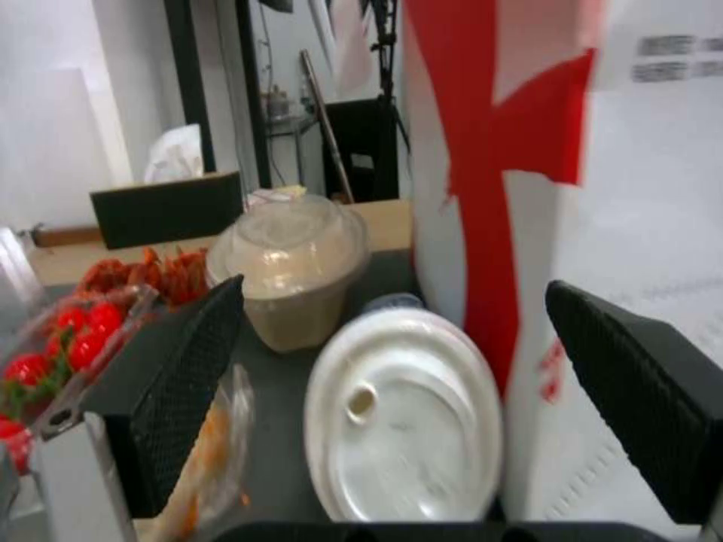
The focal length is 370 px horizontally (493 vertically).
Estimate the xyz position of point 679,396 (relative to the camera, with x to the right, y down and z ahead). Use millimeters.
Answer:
(64, 19, 72)

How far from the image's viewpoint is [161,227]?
643mm

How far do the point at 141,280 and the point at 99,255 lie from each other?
0.932ft

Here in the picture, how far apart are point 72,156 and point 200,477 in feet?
2.242

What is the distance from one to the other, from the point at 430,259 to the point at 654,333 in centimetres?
20.6

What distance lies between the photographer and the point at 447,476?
16.2 centimetres

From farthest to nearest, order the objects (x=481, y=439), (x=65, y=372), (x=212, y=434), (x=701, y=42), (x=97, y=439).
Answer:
(x=65, y=372) → (x=212, y=434) → (x=481, y=439) → (x=701, y=42) → (x=97, y=439)

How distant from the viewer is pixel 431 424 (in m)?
0.160

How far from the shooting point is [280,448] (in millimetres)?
243

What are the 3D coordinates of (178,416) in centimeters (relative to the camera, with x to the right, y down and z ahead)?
(-4.1, 2.5, 8.3)

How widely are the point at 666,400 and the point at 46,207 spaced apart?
92.8 centimetres

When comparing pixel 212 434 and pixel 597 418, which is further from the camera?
pixel 212 434

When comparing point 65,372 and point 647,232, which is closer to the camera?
point 647,232

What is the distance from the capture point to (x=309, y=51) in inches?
93.62

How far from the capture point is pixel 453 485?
0.532 ft

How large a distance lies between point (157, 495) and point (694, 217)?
0.168 m

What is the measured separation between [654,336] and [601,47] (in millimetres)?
65

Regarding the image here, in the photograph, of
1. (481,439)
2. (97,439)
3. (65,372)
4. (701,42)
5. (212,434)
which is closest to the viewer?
(97,439)

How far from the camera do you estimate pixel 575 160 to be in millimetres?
117

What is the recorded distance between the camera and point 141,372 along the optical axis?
3.08 inches

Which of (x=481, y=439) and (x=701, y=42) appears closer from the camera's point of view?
(x=701, y=42)

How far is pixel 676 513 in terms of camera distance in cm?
7.3

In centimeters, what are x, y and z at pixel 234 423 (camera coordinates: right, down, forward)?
(-8.4, 7.7, 24.3)
